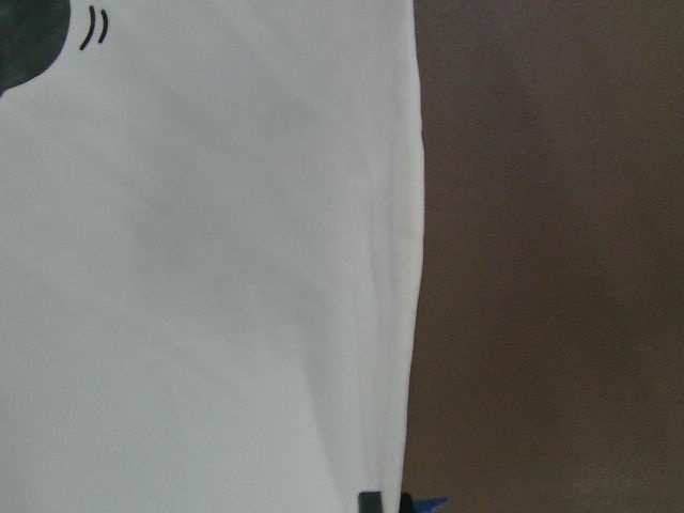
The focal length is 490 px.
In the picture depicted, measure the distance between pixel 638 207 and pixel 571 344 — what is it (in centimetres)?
6.3

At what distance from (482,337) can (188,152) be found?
0.159m

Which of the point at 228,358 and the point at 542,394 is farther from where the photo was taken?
the point at 228,358

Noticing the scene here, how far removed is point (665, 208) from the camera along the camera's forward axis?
201 millimetres

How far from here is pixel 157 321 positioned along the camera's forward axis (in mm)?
235

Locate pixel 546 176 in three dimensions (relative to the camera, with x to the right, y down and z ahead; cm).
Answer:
(8.6, -3.3, 20.8)

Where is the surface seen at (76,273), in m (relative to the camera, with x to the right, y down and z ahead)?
(-0.131, 0.009, 0.243)

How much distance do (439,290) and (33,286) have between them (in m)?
0.199

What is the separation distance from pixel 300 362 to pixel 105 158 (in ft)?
0.453

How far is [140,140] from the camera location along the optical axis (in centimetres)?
23.9

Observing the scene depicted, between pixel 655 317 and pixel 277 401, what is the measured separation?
16.3 cm

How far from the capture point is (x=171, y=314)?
0.768ft

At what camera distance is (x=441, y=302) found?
0.703ft

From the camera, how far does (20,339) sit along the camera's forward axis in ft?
0.807

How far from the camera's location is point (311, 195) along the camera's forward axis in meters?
0.224

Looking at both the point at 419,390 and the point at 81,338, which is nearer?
the point at 419,390

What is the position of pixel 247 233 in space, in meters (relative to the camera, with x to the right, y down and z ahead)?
(-0.044, -0.010, 0.229)

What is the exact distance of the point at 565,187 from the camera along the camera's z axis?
20.7 centimetres

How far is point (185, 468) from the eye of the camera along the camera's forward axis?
0.226 m

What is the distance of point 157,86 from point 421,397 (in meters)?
0.190
